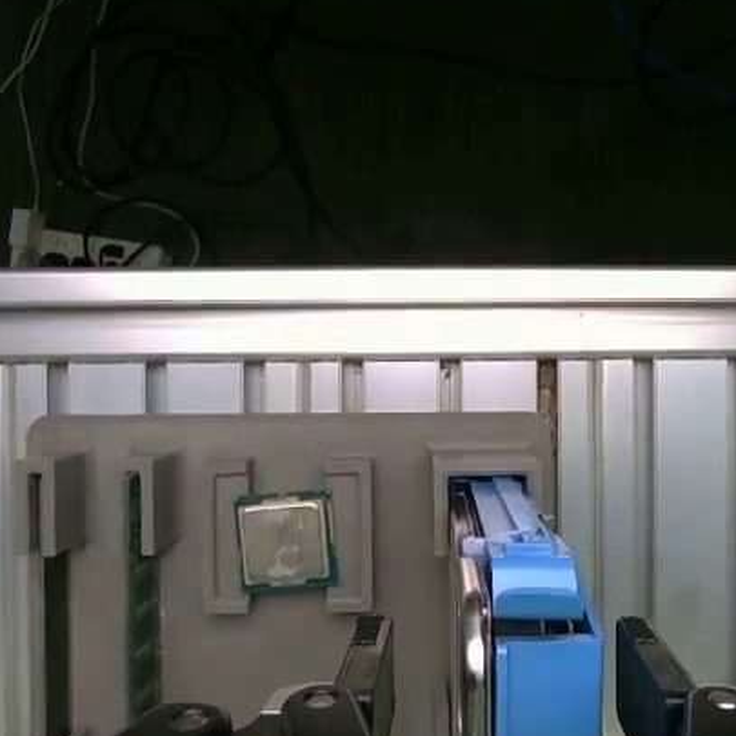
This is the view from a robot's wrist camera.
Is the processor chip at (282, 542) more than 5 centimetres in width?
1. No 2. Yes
1.

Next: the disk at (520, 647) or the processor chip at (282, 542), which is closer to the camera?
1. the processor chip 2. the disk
2.

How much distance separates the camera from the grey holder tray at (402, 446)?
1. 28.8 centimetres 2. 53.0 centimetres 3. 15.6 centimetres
1.

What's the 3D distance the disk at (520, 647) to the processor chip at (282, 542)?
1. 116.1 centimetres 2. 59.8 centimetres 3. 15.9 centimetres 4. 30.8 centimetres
3.

